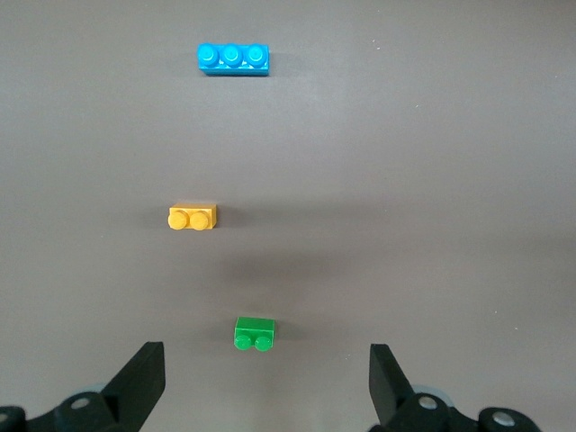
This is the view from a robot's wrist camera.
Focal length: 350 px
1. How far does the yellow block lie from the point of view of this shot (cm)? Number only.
50.3
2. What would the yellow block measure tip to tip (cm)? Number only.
6.7
